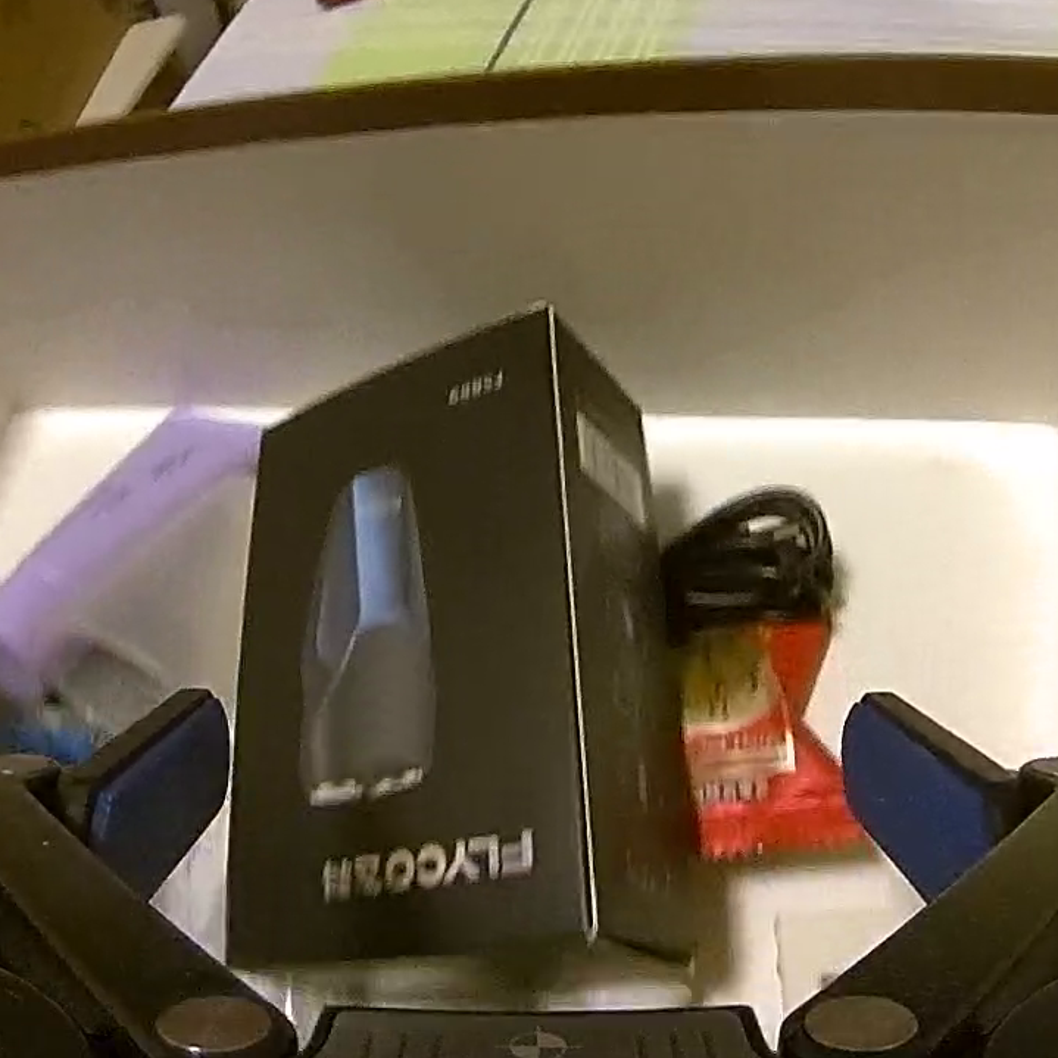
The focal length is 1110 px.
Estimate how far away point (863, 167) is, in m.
0.21
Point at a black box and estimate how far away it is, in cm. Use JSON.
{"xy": [461, 762], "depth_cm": 18.5}
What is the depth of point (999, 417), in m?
0.26
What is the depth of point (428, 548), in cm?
20.6
